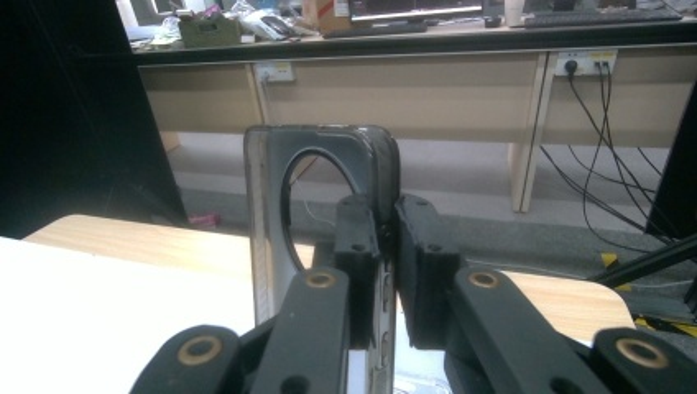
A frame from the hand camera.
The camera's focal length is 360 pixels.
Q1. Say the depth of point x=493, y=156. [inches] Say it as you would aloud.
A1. eighty-six inches

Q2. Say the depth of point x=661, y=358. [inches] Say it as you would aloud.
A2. two inches

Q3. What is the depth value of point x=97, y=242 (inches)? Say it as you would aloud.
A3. twenty inches

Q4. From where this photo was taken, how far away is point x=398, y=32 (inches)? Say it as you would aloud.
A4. fifty-nine inches

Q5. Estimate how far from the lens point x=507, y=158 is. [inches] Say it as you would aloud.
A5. eighty-five inches

